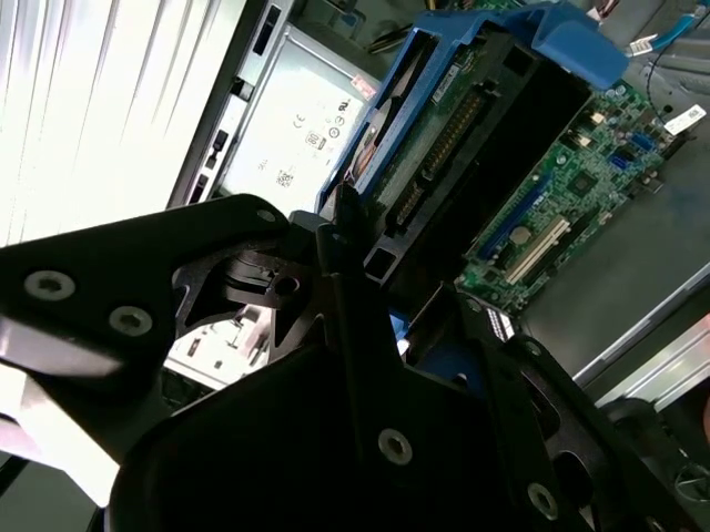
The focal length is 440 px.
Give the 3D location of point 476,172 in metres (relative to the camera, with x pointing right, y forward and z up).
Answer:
(0.034, 0.120, 0.025)

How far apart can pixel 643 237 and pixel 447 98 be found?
0.350m

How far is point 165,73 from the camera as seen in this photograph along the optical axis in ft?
1.390

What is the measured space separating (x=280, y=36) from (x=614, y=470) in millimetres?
256

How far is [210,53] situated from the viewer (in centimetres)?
41.2

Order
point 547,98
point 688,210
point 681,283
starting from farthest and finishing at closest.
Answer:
point 688,210 > point 681,283 > point 547,98

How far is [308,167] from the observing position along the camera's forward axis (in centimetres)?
29.2

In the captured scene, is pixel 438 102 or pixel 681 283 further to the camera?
pixel 681 283

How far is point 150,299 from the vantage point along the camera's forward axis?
74 mm

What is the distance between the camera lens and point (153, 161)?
469 mm

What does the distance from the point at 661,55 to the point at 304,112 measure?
278mm

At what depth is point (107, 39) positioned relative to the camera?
41.3cm

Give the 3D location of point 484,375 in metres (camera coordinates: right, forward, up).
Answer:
(0.028, 0.093, -0.024)

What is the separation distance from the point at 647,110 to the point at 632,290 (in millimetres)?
163

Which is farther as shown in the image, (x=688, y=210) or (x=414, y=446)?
(x=688, y=210)

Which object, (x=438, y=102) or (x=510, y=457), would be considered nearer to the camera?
(x=510, y=457)

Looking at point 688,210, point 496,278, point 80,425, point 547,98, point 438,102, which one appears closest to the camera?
point 80,425

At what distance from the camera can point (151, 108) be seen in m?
0.441

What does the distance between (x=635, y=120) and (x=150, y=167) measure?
1.578 ft

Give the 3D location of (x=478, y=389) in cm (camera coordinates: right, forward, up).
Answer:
(2.6, 9.2, -2.7)

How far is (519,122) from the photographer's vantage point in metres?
0.113

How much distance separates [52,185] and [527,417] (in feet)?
1.866

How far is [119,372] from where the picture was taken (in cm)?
6.6
